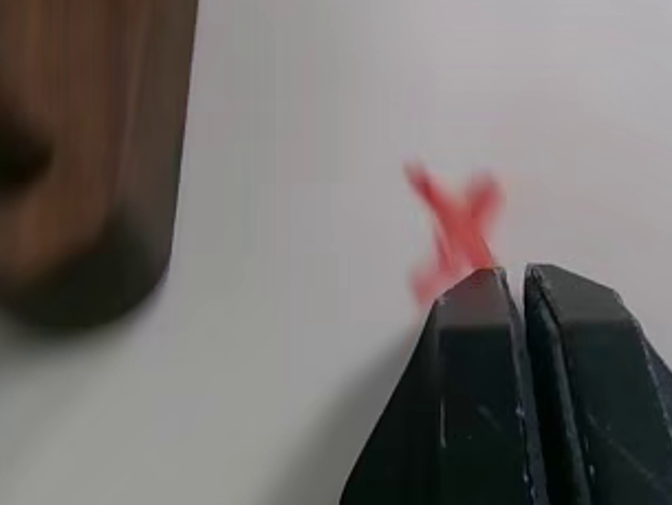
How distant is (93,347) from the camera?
112mm

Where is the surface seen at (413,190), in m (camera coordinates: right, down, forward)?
(0.011, -0.008, 0.116)

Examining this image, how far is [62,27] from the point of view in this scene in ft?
0.375

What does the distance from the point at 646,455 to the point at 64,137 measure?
7.4cm

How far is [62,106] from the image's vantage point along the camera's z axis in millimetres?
108

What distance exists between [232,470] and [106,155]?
0.039 meters

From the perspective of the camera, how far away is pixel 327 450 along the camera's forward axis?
0.103m

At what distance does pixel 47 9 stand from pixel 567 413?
0.280ft

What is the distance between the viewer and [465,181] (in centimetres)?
11.6

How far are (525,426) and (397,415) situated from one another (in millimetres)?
11

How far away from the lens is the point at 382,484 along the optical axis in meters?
0.067

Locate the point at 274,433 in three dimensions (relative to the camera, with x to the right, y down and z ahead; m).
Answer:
(-0.007, 0.021, 0.105)

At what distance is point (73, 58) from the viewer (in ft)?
0.366

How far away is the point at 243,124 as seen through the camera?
0.405 feet

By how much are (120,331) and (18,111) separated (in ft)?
0.097

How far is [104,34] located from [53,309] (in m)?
0.035

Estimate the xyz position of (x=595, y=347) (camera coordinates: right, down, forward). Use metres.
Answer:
(0.022, 0.008, 0.073)

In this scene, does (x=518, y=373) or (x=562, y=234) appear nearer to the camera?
(x=518, y=373)

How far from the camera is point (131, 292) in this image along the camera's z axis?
0.110 metres
